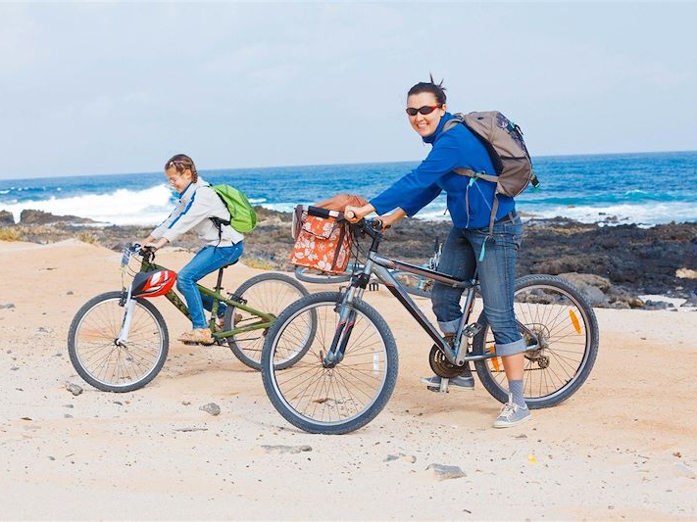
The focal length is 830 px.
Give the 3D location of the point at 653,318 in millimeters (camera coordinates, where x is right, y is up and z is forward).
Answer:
(3586, -680, 9771)

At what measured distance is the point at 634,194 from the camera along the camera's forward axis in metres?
50.6

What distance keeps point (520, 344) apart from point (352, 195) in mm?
1509

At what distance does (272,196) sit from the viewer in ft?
229

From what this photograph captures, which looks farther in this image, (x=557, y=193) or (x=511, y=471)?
(x=557, y=193)

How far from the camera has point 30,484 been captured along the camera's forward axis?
4.29m

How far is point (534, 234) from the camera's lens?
2761 cm

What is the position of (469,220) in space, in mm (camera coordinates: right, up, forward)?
(784, 261, 5391)

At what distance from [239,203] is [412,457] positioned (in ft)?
9.71

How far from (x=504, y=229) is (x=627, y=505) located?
193 cm

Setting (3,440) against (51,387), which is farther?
(51,387)

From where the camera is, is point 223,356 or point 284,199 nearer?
point 223,356

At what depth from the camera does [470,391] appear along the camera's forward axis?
6.55 meters

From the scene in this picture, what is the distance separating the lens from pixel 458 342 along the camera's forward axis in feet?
18.8

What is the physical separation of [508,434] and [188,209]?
3161mm

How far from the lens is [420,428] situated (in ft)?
18.5

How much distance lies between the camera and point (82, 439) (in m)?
5.24

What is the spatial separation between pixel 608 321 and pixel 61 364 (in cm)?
604

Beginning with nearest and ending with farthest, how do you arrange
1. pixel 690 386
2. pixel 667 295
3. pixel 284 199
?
pixel 690 386 < pixel 667 295 < pixel 284 199

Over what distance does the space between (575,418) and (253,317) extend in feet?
9.63

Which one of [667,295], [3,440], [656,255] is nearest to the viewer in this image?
[3,440]

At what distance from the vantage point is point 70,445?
5.09 meters

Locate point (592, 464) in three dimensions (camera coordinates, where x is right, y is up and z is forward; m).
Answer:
(1.43, -1.20, 4.87)
